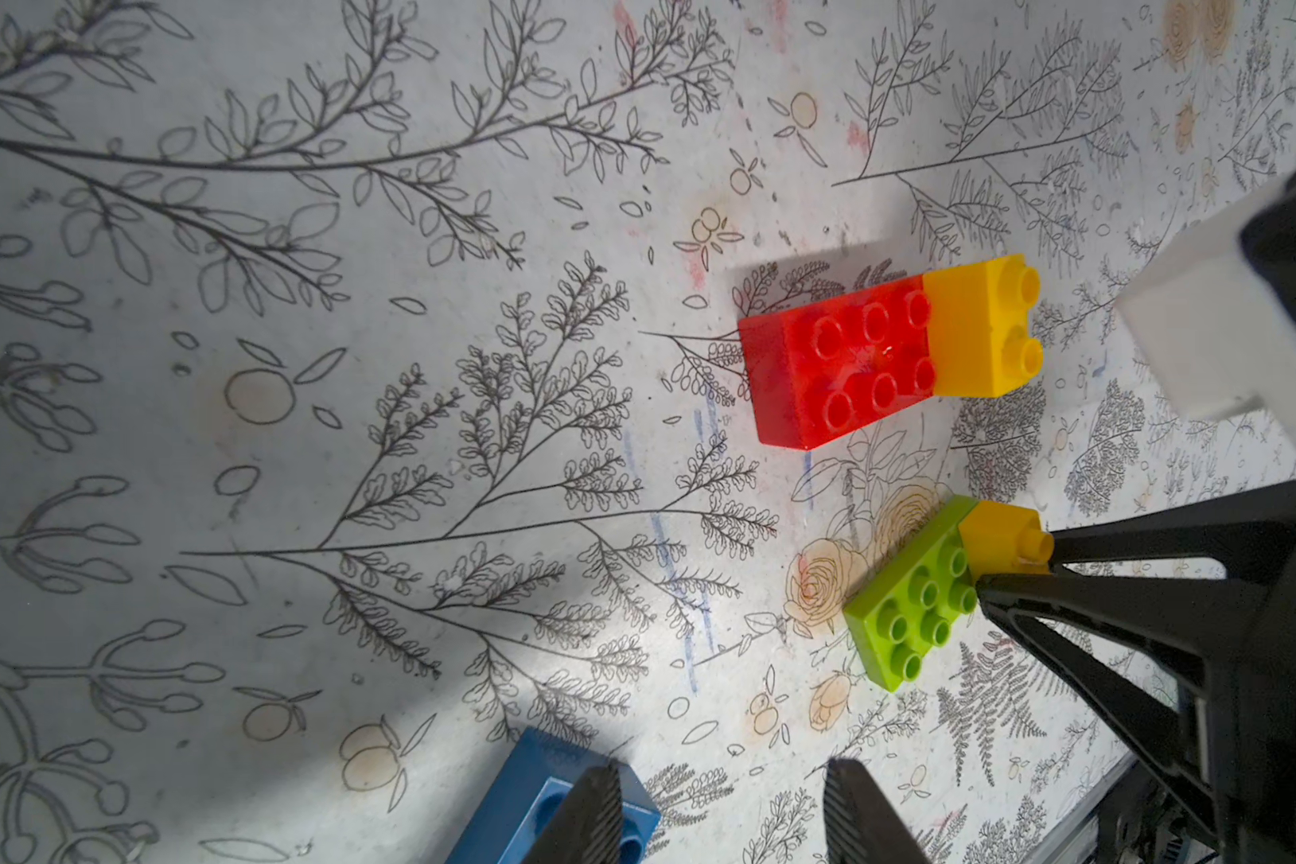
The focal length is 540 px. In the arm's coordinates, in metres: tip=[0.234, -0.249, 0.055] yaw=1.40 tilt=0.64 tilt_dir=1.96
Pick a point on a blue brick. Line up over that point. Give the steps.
Blue brick: pixel (543, 767)
Where the gripper would land: (617, 674)
Offset right in the picture ≈ -0.022 m
Offset up in the picture ≈ -0.008 m
Picture right, in the arm's axes = (cos(yaw), sin(yaw)) = (cos(1.40), sin(1.40)) = (0.170, 0.985)
Picture up, in the arm's axes = (-sin(yaw), cos(yaw)) = (-0.985, 0.170)
Move = offset right · picture right + offset up · picture up = -0.022 · (0.170, 0.985) + (-0.008) · (-0.985, 0.170) = (0.004, -0.023) m
Target = tip + move = (0.234, -0.249) + (0.004, -0.023) = (0.238, -0.272) m
Length of the move = √(0.004² + (-0.023)²) = 0.023 m
Lined up to begin with (within 0.02 m)? 0.023 ≥ 0.02, so no
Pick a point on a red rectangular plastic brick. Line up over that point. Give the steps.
Red rectangular plastic brick: pixel (835, 360)
Where the gripper would land: (617, 674)
Offset right in the picture ≈ 0.052 m
Offset up in the picture ≈ 0.072 m
Picture right, in the arm's axes = (cos(yaw), sin(yaw)) = (cos(1.40), sin(1.40)) = (0.170, 0.985)
Picture up, in the arm's axes = (-sin(yaw), cos(yaw)) = (-0.985, 0.170)
Move = offset right · picture right + offset up · picture up = 0.052 · (0.170, 0.985) + 0.072 · (-0.985, 0.170) = (-0.062, 0.063) m
Target = tip + move = (0.234, -0.249) + (-0.062, 0.063) = (0.172, -0.186) m
Length of the move = √((-0.062)² + 0.063²) = 0.088 m
Lined up to begin with (within 0.02 m)? 0.088 ≥ 0.02, so no
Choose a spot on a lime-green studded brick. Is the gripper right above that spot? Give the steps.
Lime-green studded brick: pixel (915, 598)
Where the gripper would land: (617, 674)
Offset right in the picture ≈ 0.098 m
Offset up in the picture ≈ 0.003 m
Picture right, in the arm's axes = (cos(yaw), sin(yaw)) = (cos(1.40), sin(1.40)) = (0.170, 0.985)
Picture up, in the arm's axes = (-sin(yaw), cos(yaw)) = (-0.985, 0.170)
Move = offset right · picture right + offset up · picture up = 0.098 · (0.170, 0.985) + 0.003 · (-0.985, 0.170) = (0.014, 0.097) m
Target = tip + move = (0.234, -0.249) + (0.014, 0.097) = (0.248, -0.152) m
Length of the move = √(0.014² + 0.097²) = 0.098 m
Lined up (within 0.02 m)? 0.098 ≥ 0.02, so no
